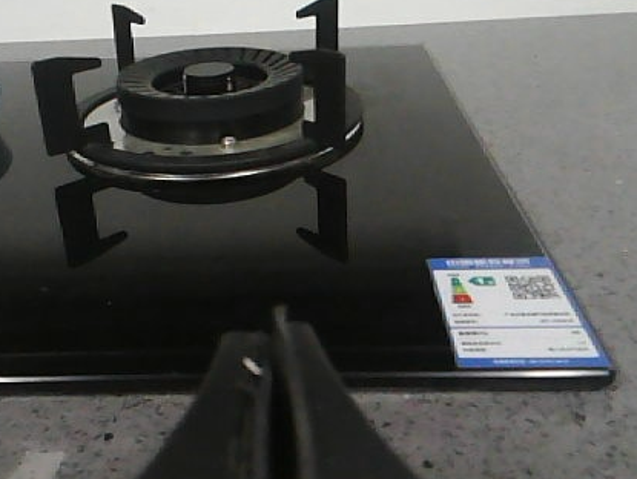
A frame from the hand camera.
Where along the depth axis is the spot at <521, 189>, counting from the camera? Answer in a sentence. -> It's 37.0 cm away.
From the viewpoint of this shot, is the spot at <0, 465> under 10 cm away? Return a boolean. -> False
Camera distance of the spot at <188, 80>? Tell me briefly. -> Somewhere near 42.7 cm.
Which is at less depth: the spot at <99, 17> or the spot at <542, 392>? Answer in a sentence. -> The spot at <542, 392> is in front.
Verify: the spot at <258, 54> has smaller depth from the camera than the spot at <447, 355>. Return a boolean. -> False
